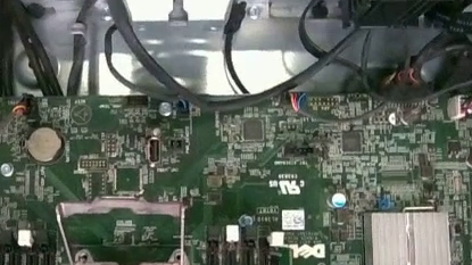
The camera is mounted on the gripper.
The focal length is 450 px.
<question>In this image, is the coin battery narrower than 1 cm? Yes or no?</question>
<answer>no</answer>
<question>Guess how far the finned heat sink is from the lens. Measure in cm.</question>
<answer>25.1 cm</answer>
